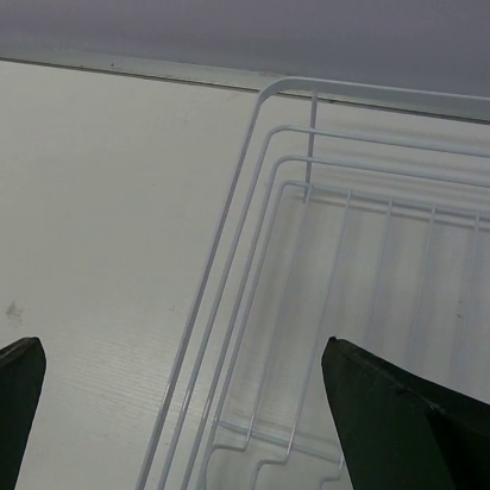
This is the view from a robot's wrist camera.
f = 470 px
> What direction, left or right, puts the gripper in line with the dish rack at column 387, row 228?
Right.
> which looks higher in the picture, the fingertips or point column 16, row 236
Point column 16, row 236.
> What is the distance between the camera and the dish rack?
Around 36.0 cm.
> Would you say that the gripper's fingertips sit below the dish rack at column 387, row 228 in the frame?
Yes.
